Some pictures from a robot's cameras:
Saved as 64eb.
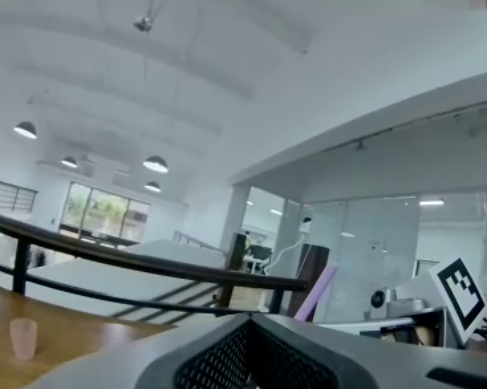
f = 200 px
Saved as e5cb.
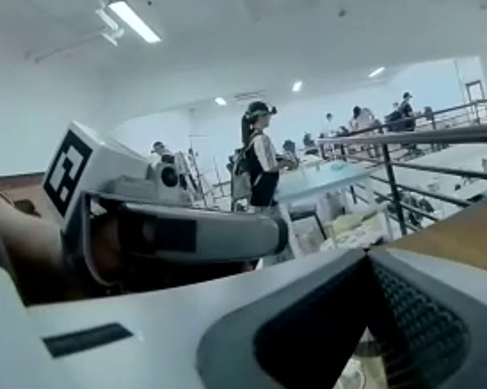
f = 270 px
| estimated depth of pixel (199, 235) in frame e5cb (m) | 0.17 |
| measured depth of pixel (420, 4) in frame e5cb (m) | 3.53 |
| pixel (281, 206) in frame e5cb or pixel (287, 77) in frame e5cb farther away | pixel (287, 77) in frame e5cb |
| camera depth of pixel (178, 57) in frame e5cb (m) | 4.81 |
